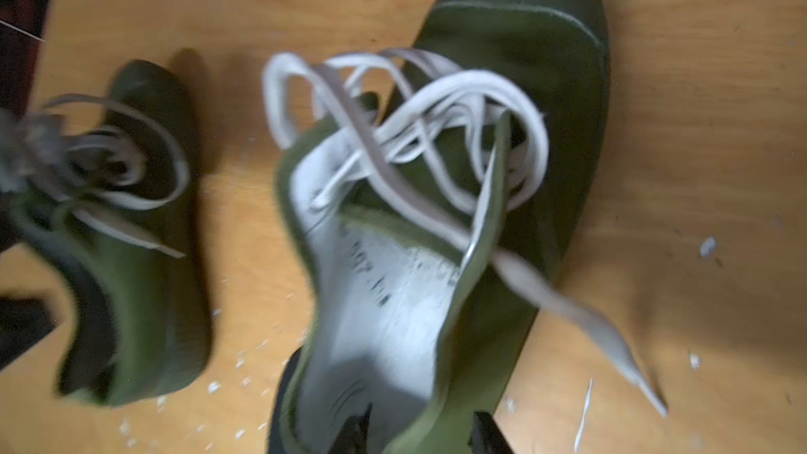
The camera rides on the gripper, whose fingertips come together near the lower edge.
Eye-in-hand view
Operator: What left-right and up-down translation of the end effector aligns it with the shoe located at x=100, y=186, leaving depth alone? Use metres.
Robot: 0.200 metres to the left, 0.016 metres up.
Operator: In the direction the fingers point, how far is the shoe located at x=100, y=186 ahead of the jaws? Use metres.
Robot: 0.148 metres.
